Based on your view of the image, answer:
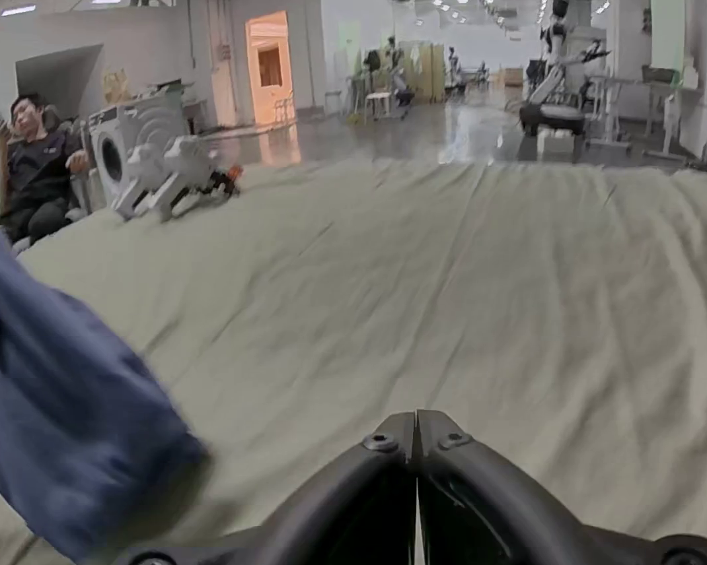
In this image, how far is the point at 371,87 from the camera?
5.772m

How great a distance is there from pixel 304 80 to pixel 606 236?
7137mm

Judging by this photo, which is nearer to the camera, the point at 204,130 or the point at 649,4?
the point at 649,4

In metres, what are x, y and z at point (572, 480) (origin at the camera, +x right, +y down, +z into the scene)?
(0.140, 0.139, 0.202)

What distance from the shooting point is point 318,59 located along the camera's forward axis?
6.089 m

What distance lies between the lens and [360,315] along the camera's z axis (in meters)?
0.405

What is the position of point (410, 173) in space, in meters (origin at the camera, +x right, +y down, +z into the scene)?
(0.134, -0.263, 0.871)

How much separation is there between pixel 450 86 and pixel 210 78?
4.639 m

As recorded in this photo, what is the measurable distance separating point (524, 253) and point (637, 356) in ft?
0.741

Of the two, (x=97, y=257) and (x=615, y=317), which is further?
(x=97, y=257)

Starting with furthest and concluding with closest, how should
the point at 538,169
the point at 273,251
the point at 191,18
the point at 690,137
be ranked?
the point at 191,18, the point at 690,137, the point at 538,169, the point at 273,251

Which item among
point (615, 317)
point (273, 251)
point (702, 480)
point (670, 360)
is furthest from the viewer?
point (273, 251)

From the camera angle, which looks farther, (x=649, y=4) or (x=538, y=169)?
(x=649, y=4)

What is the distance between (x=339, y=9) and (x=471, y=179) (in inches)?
279.07

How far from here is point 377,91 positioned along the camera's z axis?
5.760 m

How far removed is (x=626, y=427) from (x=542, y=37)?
4.163 metres

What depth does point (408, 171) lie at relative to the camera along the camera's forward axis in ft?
2.904

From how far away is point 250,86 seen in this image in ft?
22.060

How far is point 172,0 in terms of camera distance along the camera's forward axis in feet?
18.742

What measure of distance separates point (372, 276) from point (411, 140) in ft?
12.505

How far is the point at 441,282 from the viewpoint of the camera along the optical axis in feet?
1.443

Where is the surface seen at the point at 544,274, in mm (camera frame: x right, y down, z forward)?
(231, -7, 416)

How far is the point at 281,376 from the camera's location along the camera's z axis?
0.341 m
